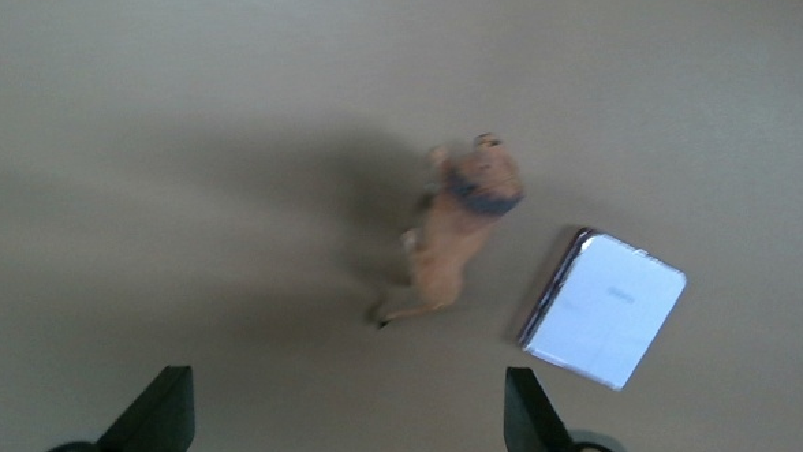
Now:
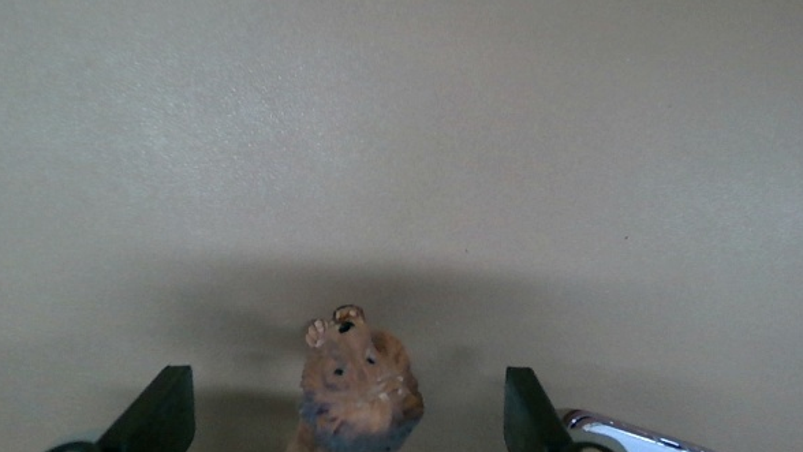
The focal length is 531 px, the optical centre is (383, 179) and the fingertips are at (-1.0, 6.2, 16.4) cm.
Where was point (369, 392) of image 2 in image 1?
[505, 178]
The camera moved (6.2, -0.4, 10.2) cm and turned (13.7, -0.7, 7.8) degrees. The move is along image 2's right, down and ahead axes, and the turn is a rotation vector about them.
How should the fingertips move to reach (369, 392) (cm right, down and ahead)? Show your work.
Match in image 1: (505, 178)
Lens distortion: small
Without the rotation = (505, 178) rotated by (-13.7, 0.7, -7.8) degrees = (523, 289)
Disparity in x = 523 - 369 = 154 px
Pixels from centre = 523 - 383 = 140 px
Depth = (focal length * move right - pixels from centre * move ahead) / disparity = (531 * 6.2 - 140 * 10.2) / 154 = (3292.2 - 1428) / 154 = 1864.2 / 154 = 12.1 cm
Right of the camera = (x - centre x) * depth / focal length = (369 - 383) * 12.1 / 531 = -0.3 cm
Down from the camera = (y - centre y) * depth / focal length = (392 - 179) * 12.1 / 531 = 4.9 cm
From the fingertips = (right, down, depth) - fingertips = (-0.3, 4.9, 12.1) - (-1.0, 6.2, 16.4) = (0.7, -1.3, -4.3) cm
Between the fingers? maybe
